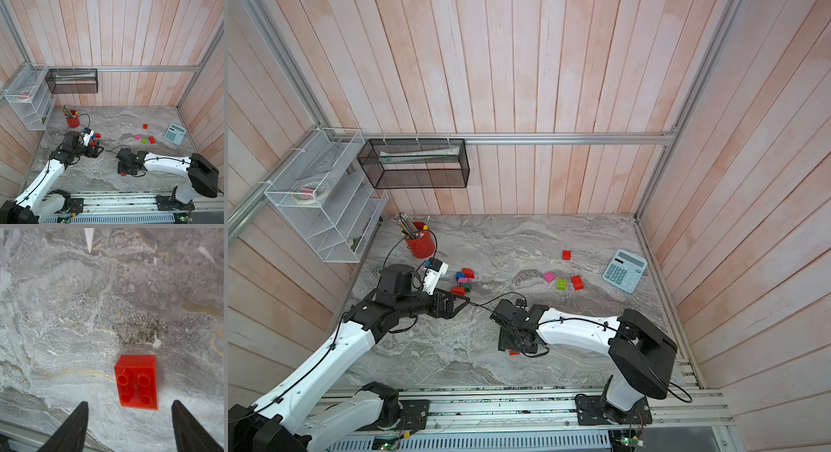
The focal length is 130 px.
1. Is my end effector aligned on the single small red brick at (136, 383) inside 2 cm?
yep
